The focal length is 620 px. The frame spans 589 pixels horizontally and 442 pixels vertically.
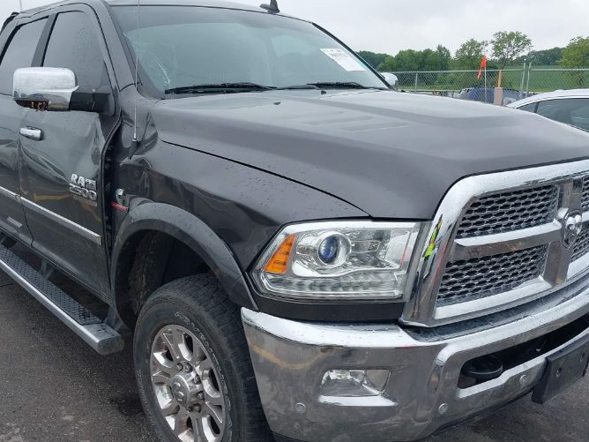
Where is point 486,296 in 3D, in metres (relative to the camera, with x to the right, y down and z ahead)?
(0.64, 0.25, 2.06)

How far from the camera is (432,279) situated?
1844mm

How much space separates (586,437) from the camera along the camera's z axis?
287 cm

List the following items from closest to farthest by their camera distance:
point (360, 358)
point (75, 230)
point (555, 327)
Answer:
point (360, 358) → point (555, 327) → point (75, 230)

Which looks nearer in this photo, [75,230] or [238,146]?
[238,146]

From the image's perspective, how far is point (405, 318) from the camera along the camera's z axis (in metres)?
1.88

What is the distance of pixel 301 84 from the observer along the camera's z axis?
324cm

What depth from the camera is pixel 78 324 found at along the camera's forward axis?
2928 mm

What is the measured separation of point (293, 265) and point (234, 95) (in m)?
1.24

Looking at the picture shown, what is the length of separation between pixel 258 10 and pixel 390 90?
1004mm

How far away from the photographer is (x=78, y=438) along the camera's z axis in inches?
110

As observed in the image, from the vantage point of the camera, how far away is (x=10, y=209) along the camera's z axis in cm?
385

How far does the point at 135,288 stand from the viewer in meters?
2.78

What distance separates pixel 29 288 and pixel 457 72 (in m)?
14.3

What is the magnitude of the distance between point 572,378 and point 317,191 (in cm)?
132

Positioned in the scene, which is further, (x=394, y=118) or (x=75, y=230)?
(x=75, y=230)

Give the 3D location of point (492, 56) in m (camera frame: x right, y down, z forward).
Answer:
(14.08, -11.73, 43.66)

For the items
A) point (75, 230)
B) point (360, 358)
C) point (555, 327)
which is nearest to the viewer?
point (360, 358)

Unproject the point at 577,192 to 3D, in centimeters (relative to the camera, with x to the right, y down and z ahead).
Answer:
(102, -10, 222)

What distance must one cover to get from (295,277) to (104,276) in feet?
4.41

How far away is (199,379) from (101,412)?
967 mm

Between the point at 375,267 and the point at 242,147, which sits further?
the point at 242,147

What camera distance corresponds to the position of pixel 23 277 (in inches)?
142
